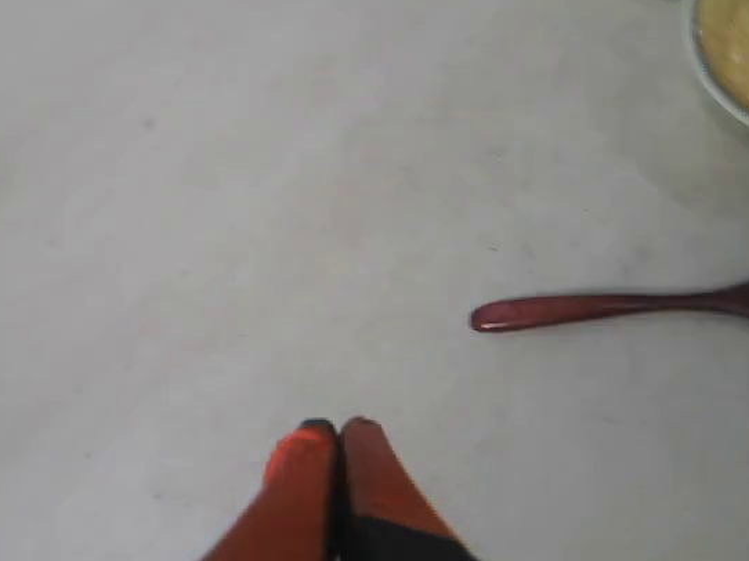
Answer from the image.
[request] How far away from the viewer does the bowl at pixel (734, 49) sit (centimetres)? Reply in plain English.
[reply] From the viewpoint of this photo, the bowl at pixel (734, 49) is 29.6 centimeters away.
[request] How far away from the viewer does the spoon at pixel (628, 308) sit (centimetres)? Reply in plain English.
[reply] From the viewpoint of this photo, the spoon at pixel (628, 308) is 31.5 centimeters away.
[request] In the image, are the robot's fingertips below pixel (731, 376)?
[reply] Yes.
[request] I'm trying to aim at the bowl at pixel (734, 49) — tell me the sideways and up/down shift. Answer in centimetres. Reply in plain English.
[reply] Centering the claw on the bowl at pixel (734, 49) means moving it 17.1 centimeters right and 6.4 centimeters up.
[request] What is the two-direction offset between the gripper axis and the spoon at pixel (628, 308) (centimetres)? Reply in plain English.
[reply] The alignment correction needed for the spoon at pixel (628, 308) in the gripper frame is 13.3 centimeters right and 4.8 centimeters down.
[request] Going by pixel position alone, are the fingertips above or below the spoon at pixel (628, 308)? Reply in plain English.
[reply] The fingertips appear below the spoon at pixel (628, 308) in the picture.
